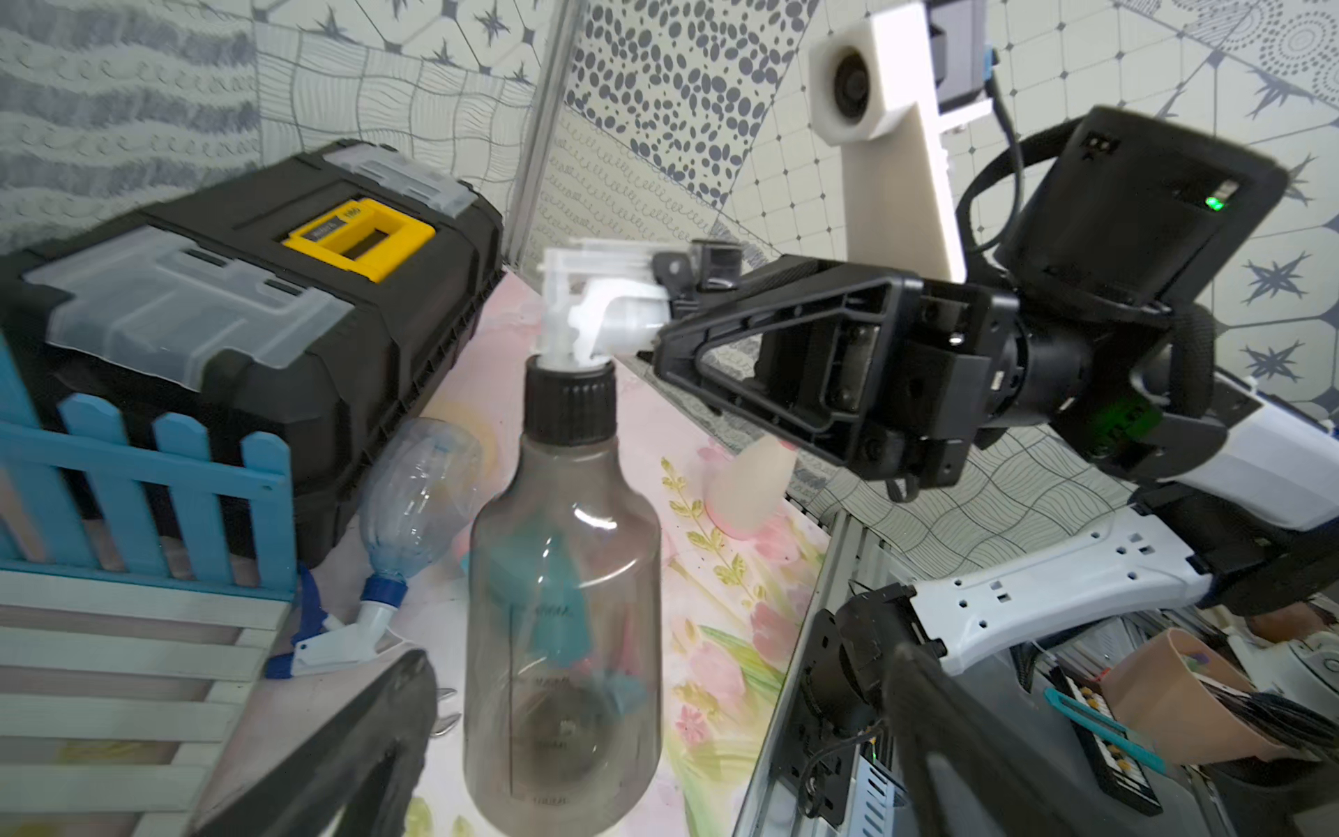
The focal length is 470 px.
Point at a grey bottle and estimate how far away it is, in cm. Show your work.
Pixel: (565, 538)
Edge pixels: (470, 596), (659, 599)
Size in pixels = √((659 - 470)² + (599 - 596)²) = 189 px
True size ≈ 6.3 cm
Depth = focal length × true size / size in pixels = 470 × 6.3 / 189 = 15.7 cm
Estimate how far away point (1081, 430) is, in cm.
21.8
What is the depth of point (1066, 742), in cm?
58.7
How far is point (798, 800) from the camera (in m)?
0.409
